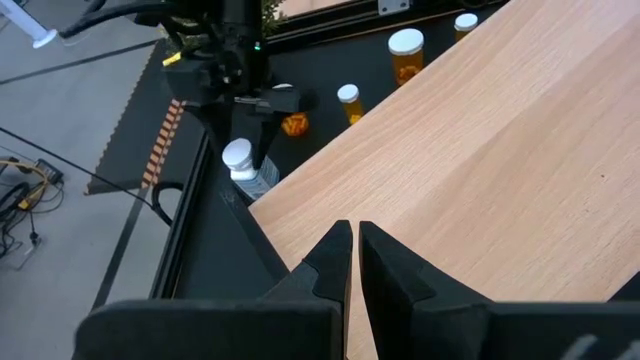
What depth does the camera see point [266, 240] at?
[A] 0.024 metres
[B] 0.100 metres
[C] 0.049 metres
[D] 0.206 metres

[D] 0.206 metres

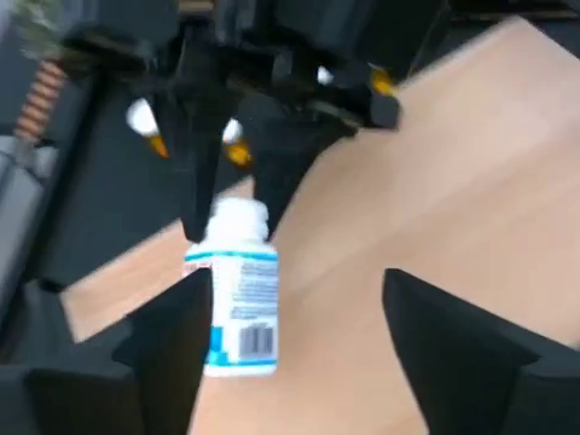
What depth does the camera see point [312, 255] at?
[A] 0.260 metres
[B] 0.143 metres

[A] 0.260 metres

